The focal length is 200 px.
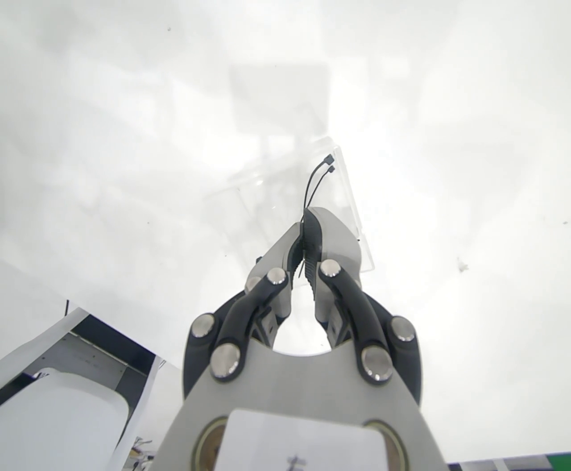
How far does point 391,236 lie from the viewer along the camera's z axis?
176 mm

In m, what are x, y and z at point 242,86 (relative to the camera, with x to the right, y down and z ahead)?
(-0.041, -0.090, 0.135)

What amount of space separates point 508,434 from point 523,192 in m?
0.428

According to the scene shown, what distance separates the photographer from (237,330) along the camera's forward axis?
2.52 inches

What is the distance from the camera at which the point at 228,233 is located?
0.188 m

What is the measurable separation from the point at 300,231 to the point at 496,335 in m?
0.272

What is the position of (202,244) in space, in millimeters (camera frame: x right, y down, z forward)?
(-99, 24, 196)

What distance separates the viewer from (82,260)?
0.714 ft

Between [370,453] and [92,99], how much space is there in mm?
239

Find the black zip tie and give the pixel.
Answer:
[308, 183]

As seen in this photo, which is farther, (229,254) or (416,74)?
(229,254)

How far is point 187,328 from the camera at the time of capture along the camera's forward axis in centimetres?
25.9

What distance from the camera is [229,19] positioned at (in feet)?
0.393

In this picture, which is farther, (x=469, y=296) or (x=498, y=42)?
(x=469, y=296)

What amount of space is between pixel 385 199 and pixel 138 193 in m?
0.213

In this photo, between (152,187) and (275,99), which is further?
(152,187)

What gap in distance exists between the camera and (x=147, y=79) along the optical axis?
13.6cm

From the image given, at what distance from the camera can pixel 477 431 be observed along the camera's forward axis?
1.028ft

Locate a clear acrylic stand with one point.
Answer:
[340,192]
